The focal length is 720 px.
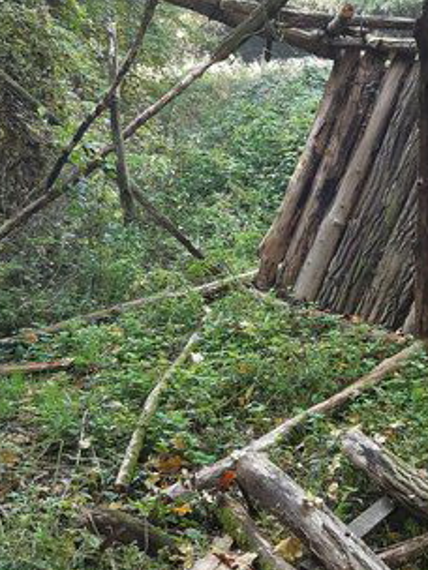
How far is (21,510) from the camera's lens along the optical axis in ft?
12.7

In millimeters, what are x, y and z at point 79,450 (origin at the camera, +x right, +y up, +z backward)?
(-767, -946, -4421)

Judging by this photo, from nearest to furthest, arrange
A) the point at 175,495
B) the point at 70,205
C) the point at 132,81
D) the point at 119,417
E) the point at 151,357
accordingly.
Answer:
the point at 175,495, the point at 119,417, the point at 151,357, the point at 70,205, the point at 132,81

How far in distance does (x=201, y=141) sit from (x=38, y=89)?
258 inches

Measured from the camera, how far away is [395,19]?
16.6ft

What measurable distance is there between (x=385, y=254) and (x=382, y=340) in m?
0.64

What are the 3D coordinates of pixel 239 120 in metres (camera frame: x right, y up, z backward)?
(0.55, 3.60, -15.58)

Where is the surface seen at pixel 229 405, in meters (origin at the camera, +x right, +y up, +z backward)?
(0.11, -0.79, -4.93)

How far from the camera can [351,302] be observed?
551cm

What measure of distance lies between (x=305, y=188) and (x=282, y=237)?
449 mm

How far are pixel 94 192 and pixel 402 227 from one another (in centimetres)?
393

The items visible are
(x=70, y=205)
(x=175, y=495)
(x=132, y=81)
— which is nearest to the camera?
(x=175, y=495)

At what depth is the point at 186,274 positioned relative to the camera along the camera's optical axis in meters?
7.65

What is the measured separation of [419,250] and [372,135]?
4.55ft

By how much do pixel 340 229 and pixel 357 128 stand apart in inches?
32.5

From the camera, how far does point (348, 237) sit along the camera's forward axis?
5.55 m

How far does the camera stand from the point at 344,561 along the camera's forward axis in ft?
10.4

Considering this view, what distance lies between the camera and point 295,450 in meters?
4.26

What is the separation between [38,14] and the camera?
8.32m

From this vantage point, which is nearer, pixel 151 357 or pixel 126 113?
pixel 151 357

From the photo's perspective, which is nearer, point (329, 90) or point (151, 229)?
point (329, 90)

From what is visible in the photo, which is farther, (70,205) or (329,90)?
(70,205)

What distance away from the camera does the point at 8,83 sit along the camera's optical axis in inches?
247
